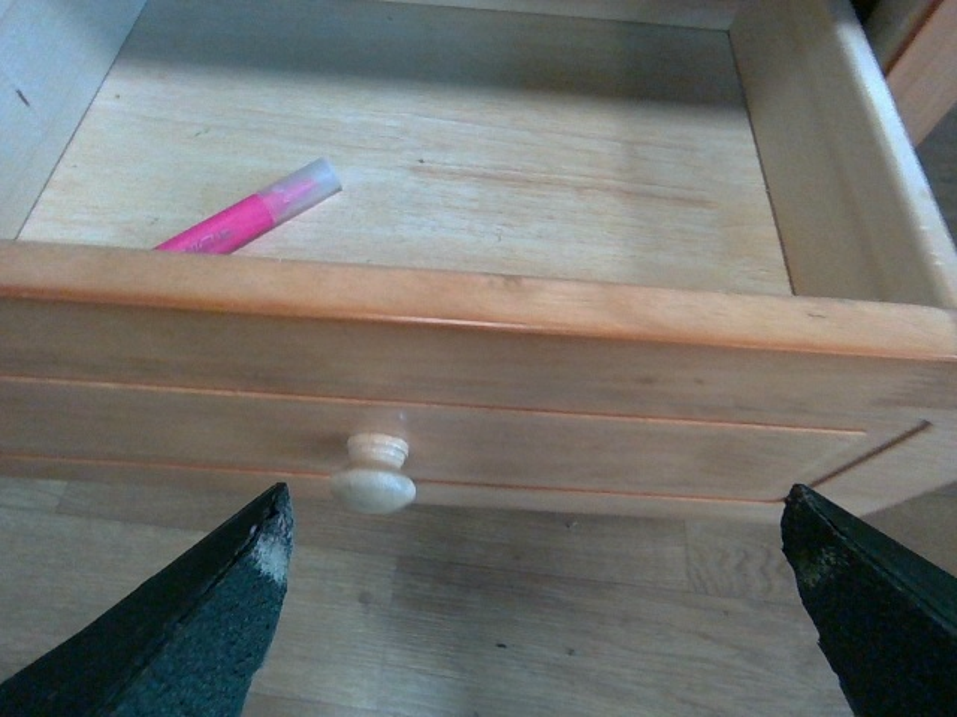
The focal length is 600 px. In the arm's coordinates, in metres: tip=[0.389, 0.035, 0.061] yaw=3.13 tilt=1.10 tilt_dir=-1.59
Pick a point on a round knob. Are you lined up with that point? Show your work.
Round knob: at (370, 486)
Going straight down, the gripper lands at: (472, 688)
Offset right in the picture ≈ -0.035 m
Offset up in the picture ≈ 0.024 m
Picture right, in the arm's axes = (cos(yaw), sin(yaw)) = (cos(3.13), sin(3.13)) = (-1.000, 0.012)
Picture up, in the arm's axes = (-sin(yaw), cos(yaw)) = (-0.012, -1.000)
Move = offset right × picture right + offset up × picture up = -0.035 × (-1.000, 0.012) + 0.024 × (-0.012, -1.000) = (0.035, -0.024) m
Goal = tip + move = (0.389, 0.035) + (0.035, -0.024) = (0.424, 0.011) m
Distance to move = √(0.035² + (-0.024)²) = 0.042 m
Lined up (within 0.02 m)? 0.042 ≥ 0.02, so no
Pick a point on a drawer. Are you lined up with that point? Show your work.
Drawer: at (633, 247)
Going straight down, the gripper lands at: (472, 688)
Offset right in the picture ≈ 0.061 m
Offset up in the picture ≈ 0.150 m
Picture right, in the arm's axes = (cos(yaw), sin(yaw)) = (cos(3.13), sin(3.13)) = (-1.000, 0.012)
Picture up, in the arm's axes = (-sin(yaw), cos(yaw)) = (-0.012, -1.000)
Move = offset right × picture right + offset up × picture up = 0.061 × (-1.000, 0.012) + 0.150 × (-0.012, -1.000) = (-0.063, -0.149) m
Goal = tip + move = (0.389, 0.035) + (-0.063, -0.149) = (0.326, -0.114) m
Distance to move = √((-0.063)² + (-0.149)²) = 0.162 m
Lined up (within 0.02 m)? 0.162 ≥ 0.02, so no
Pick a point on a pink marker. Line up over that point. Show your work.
Pink marker: at (247, 220)
Going straight down, the gripper lands at: (472, 688)
Offset right in the picture ≈ -0.103 m
Offset up in the picture ≈ 0.147 m
Picture right, in the arm's axes = (cos(yaw), sin(yaw)) = (cos(3.13), sin(3.13)) = (-1.000, 0.012)
Picture up, in the arm's axes = (-sin(yaw), cos(yaw)) = (-0.012, -1.000)
Move = offset right × picture right + offset up × picture up = -0.103 × (-1.000, 0.012) + 0.147 × (-0.012, -1.000) = (0.101, -0.148) m
Goal = tip + move = (0.389, 0.035) + (0.101, -0.148) = (0.490, -0.113) m
Distance to move = √(0.101² + (-0.148)²) = 0.179 m
Lined up to begin with (within 0.02 m)? 0.179 ≥ 0.02, so no
